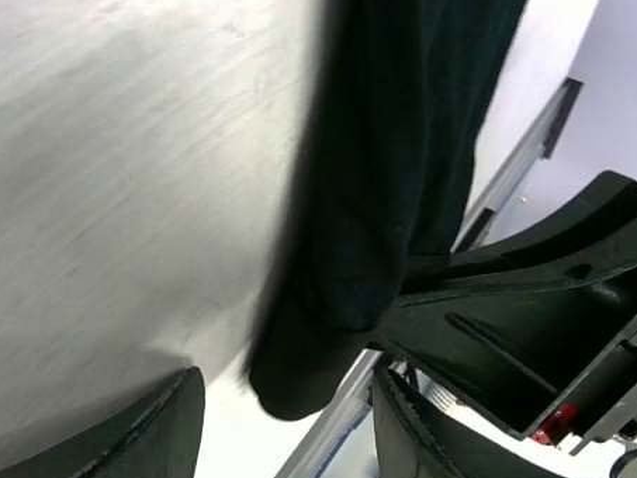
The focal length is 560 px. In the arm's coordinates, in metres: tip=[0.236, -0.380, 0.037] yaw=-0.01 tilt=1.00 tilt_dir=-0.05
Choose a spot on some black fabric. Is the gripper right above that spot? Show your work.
Black fabric: pixel (426, 37)
Where the gripper would land: (223, 340)
Gap right in the image ≈ 0.063 m
Gap up in the image ≈ 0.066 m
Image right, in the arm's axes = (cos(yaw), sin(yaw)) = (cos(-0.01), sin(-0.01)) = (1.000, -0.010)
Image up, in the arm's axes = (-sin(yaw), cos(yaw)) = (0.010, 1.000)
Move = gap right × image right + gap up × image up = 0.063 × (1.000, -0.010) + 0.066 × (0.010, 1.000) = (0.064, 0.065) m
Target = tip + move = (0.236, -0.380) + (0.064, 0.065) = (0.300, -0.315) m
Length of the move = √(0.064² + 0.065²) = 0.091 m
Lined up (within 0.02 m)? 0.091 ≥ 0.02, so no
